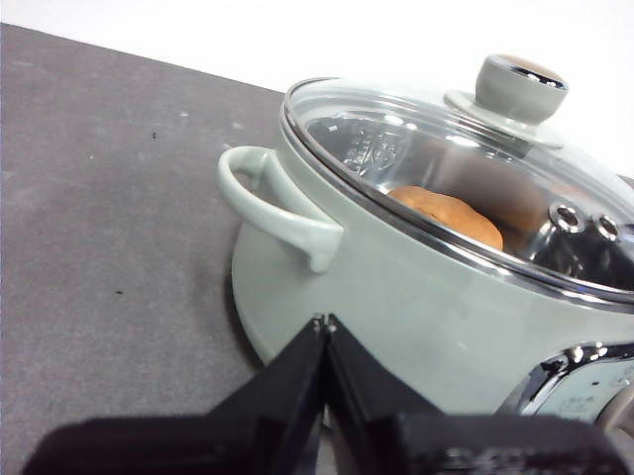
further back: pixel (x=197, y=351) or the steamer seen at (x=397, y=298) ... Pixel (x=197, y=351).
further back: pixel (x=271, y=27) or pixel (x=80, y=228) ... Pixel (x=271, y=27).
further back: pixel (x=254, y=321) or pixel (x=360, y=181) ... Pixel (x=254, y=321).
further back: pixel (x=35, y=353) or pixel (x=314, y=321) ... Pixel (x=35, y=353).
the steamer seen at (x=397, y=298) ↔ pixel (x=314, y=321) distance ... 6.2 centimetres.
